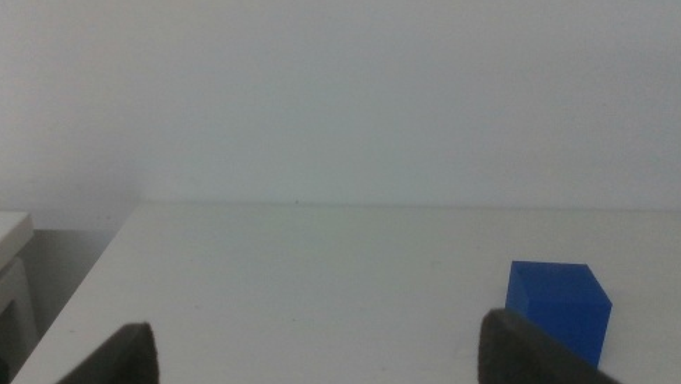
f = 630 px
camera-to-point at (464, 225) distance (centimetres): 63.0
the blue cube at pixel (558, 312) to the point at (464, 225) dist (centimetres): 23.9
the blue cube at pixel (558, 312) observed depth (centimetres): 39.5
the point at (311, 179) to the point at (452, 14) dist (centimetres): 21.2
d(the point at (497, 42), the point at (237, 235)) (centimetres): 30.6
